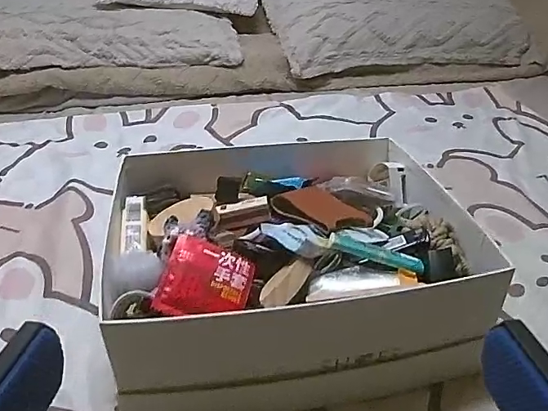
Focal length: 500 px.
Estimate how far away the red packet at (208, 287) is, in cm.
36.1
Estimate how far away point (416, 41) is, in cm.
111.2
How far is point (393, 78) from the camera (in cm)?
110.1
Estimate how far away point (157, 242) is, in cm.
44.2
